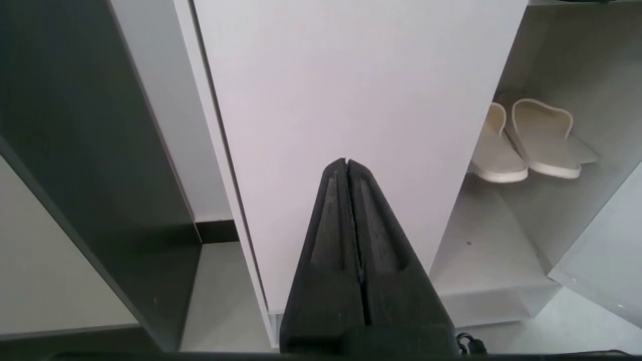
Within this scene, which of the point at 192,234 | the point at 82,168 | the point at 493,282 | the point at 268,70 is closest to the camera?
the point at 268,70

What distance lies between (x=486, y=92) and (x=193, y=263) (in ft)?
1.64

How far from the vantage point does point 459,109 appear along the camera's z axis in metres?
0.23

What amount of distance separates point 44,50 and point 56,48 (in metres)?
0.01

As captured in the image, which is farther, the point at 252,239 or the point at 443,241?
the point at 443,241

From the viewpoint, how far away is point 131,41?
376 mm

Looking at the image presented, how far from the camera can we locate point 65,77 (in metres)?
0.27

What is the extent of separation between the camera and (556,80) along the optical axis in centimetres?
39.8

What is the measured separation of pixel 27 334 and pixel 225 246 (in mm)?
278

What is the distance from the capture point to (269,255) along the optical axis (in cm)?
31.6

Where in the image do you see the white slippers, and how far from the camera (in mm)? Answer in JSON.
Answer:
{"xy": [532, 140], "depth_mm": 350}

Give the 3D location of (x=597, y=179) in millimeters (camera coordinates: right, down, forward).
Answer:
(295, -5, 346)

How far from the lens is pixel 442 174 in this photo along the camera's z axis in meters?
0.27

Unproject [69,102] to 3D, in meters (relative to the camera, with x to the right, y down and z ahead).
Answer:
(-0.213, -0.069, 0.277)

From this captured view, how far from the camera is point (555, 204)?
1.341ft

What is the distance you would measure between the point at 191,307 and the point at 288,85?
435mm

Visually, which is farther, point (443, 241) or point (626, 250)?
point (443, 241)

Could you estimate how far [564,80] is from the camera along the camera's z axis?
0.39 meters
